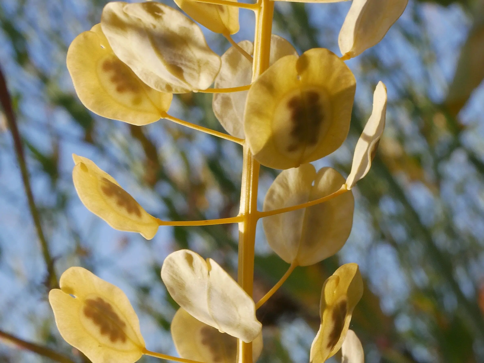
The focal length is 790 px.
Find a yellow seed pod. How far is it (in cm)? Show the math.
Location: (299, 109)
Edge pixels: (258, 161), (339, 57)
Apparent size = √((339 - 258)² + (161 - 57)²) = 132 px
Real size ≈ 1.4 cm
Distance = focal length · real size / apparent size = 790 · 1.4 / 132 = 8.4 cm
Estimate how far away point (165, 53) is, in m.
0.089
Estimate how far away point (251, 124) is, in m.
0.085
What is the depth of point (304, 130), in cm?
8.9
